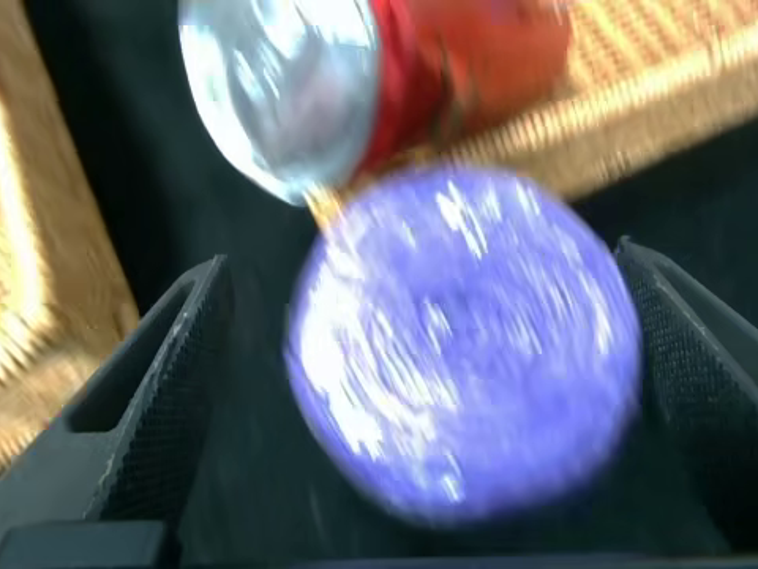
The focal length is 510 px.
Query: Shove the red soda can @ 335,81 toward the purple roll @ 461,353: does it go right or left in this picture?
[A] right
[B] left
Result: [A]
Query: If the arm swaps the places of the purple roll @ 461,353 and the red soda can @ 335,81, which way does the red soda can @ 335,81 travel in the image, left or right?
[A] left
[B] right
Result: [B]
